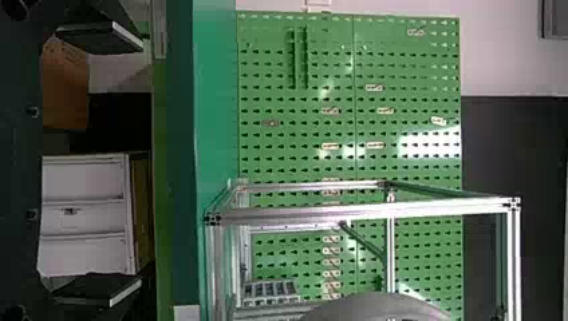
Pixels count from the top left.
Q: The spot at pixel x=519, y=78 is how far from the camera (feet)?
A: about 5 feet
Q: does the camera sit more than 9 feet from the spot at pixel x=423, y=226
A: no
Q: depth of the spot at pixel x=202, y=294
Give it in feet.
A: about 1 foot
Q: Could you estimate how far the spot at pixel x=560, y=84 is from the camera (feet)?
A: about 5 feet
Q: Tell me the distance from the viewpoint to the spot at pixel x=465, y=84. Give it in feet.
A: about 5 feet
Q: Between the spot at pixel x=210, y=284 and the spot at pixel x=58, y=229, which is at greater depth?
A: the spot at pixel x=58, y=229
